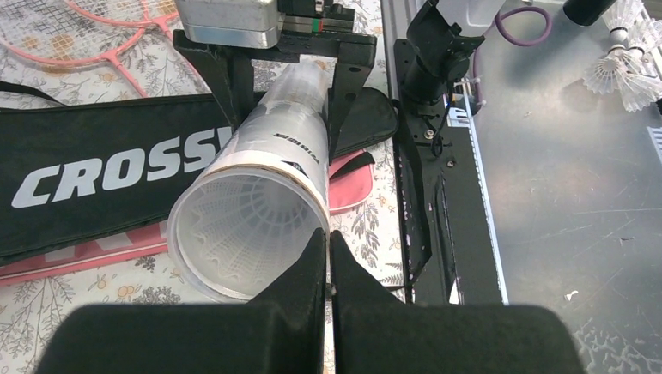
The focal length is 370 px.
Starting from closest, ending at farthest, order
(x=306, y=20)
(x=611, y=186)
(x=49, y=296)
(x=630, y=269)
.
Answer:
(x=306, y=20) < (x=49, y=296) < (x=630, y=269) < (x=611, y=186)

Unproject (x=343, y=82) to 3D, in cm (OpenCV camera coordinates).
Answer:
(0.8, -6.6, 23.3)

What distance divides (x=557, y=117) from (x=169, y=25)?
638mm

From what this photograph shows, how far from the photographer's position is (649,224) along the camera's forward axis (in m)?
0.549

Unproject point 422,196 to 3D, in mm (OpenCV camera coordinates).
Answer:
(124, 14, 501)

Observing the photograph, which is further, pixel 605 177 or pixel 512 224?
pixel 605 177

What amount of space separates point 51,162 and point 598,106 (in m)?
0.824

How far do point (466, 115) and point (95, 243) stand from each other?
0.534 metres

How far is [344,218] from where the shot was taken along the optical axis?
48.0 centimetres

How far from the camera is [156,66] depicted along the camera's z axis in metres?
0.530

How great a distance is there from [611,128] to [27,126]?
85.8 cm

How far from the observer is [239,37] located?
160 millimetres

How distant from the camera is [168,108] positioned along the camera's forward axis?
1.539ft

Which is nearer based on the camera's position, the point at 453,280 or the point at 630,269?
the point at 453,280

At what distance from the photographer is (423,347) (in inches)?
1.25

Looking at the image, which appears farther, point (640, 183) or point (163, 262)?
point (640, 183)

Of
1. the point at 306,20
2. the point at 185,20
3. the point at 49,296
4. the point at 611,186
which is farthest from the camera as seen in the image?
the point at 611,186

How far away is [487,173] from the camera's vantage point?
0.540m

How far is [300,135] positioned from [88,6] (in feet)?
1.821

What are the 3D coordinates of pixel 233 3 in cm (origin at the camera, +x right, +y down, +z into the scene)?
(-3.9, -7.2, 14.6)

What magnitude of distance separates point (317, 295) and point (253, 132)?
112 millimetres

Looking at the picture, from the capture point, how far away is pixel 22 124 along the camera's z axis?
43.6 centimetres

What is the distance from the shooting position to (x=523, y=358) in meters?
0.031
